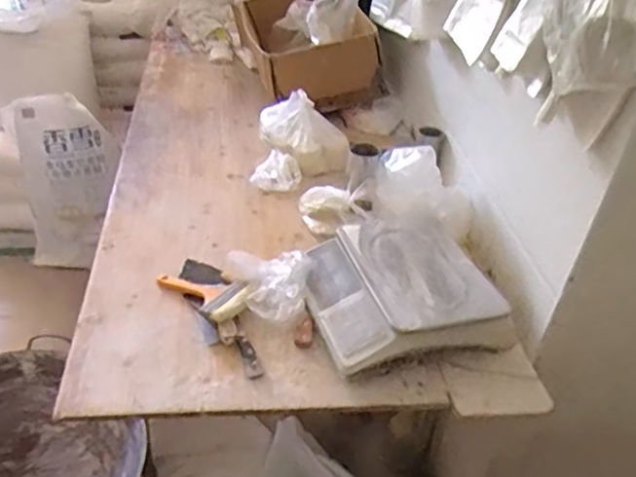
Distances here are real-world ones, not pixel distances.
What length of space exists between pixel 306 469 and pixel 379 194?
70.0 centimetres

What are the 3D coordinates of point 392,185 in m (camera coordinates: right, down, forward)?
(0.171, -0.123, 1.449)

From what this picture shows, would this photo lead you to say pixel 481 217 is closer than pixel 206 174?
Yes

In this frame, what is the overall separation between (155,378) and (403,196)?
704mm

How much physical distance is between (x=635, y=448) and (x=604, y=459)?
7.3cm

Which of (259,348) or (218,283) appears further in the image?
(218,283)

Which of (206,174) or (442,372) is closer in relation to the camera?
(442,372)

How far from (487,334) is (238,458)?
772mm

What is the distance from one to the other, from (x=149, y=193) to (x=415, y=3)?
854 mm

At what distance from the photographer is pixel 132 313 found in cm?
116.3

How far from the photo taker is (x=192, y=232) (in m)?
1.352

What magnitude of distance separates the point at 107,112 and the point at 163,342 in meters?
1.674

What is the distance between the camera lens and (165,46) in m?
2.393

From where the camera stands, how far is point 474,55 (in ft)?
4.468

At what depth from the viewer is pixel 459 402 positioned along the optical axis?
106.0 centimetres

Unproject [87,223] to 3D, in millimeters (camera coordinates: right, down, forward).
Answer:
(-831, -54, 2204)

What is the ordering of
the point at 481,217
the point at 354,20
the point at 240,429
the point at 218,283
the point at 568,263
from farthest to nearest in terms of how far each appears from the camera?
the point at 354,20 → the point at 240,429 → the point at 481,217 → the point at 218,283 → the point at 568,263

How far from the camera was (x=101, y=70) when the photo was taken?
2559 millimetres

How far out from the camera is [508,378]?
107.7 cm

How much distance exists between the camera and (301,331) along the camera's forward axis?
3.740ft

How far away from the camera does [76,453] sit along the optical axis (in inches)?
51.21

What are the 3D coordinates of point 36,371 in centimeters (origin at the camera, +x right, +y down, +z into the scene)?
(-62.3, 29.4, 135.0)

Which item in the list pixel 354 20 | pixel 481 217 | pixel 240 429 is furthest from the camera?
pixel 354 20
